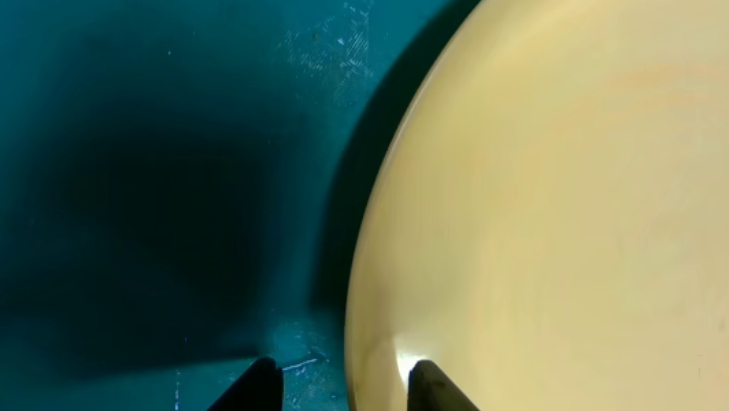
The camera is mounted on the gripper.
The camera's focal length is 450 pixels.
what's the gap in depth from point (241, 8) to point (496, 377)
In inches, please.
around 0.9 inches
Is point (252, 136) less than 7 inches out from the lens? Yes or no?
yes
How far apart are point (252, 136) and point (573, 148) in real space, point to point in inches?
around 2.9 inches
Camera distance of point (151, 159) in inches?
around 3.4 inches
